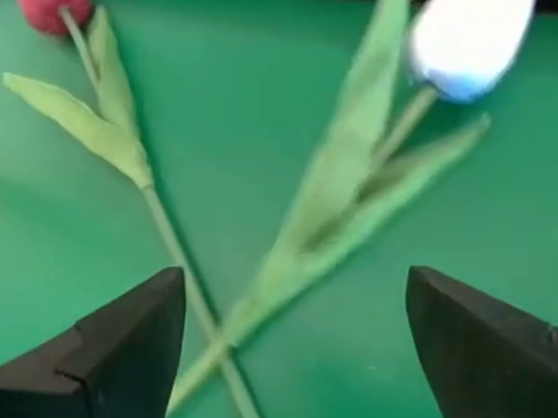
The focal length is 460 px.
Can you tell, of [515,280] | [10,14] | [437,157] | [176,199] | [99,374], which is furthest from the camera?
[10,14]

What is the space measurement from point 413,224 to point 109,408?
121mm

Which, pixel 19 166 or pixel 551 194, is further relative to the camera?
pixel 19 166

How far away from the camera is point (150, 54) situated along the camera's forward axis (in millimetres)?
233

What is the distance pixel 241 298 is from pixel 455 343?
0.310ft

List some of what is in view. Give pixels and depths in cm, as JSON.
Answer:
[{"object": "white tulip", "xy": [470, 20], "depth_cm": 14.5}]

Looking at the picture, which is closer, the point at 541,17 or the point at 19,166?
the point at 541,17

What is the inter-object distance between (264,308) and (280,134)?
0.070m

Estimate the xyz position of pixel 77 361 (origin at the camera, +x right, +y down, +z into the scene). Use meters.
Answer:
(-0.027, 0.021, 0.061)

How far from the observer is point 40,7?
238mm

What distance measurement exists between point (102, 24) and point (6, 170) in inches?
3.70

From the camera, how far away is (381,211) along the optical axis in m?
0.162

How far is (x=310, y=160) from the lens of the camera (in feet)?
0.594

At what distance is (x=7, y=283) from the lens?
0.704ft

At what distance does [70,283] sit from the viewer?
201 millimetres

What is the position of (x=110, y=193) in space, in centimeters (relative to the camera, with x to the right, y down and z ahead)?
(-7.8, -0.7, 21.1)

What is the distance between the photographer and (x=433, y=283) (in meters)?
0.099

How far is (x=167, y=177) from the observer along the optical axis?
20.2cm
